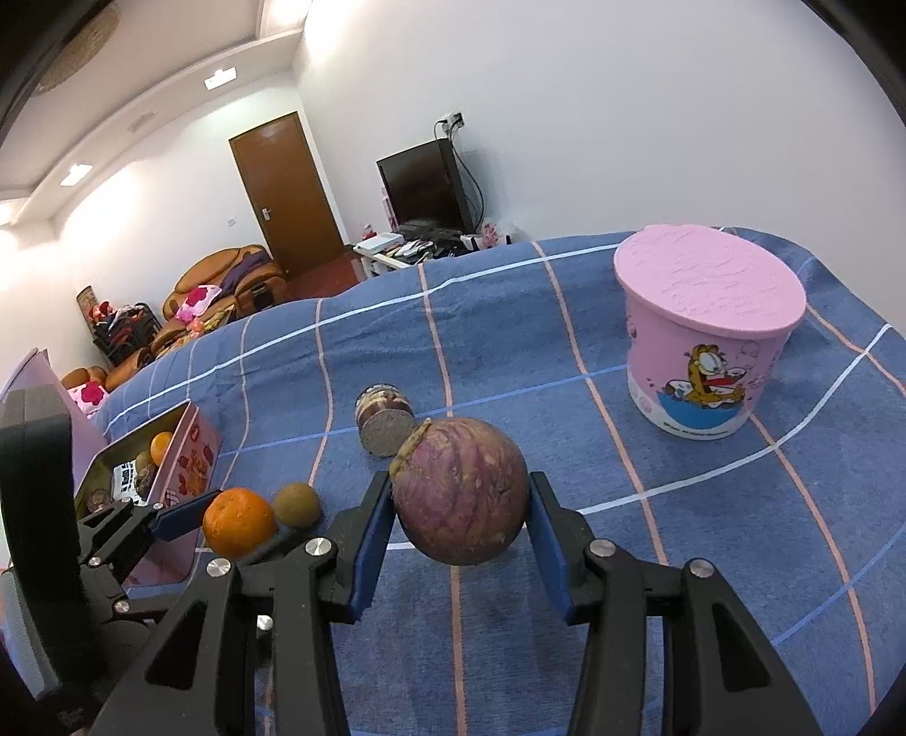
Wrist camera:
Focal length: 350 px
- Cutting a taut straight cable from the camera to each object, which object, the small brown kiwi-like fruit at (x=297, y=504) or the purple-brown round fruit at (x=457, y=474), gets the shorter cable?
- The purple-brown round fruit
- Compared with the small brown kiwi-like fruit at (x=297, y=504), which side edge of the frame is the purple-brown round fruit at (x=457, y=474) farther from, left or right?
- Left
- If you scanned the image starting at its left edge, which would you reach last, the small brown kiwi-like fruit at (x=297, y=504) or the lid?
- The lid
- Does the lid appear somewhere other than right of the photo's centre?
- No
